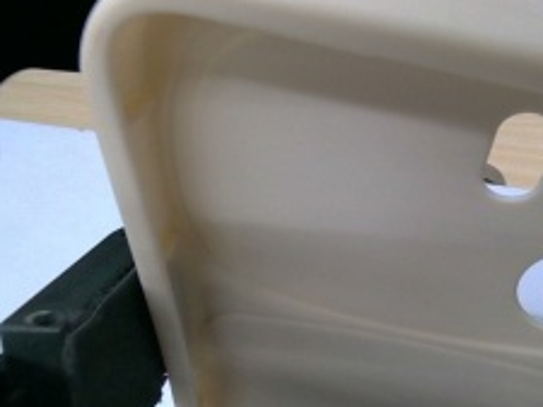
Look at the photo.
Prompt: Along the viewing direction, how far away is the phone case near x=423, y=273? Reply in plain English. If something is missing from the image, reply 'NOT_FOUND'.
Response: In camera coordinates, the phone case near x=423, y=273 has a depth of 7.2 cm.

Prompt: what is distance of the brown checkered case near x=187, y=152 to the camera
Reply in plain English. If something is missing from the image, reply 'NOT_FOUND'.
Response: NOT_FOUND

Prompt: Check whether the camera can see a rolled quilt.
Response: Nope

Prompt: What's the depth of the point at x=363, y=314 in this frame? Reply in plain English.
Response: The point at x=363, y=314 has a depth from the camera of 8.0 cm.

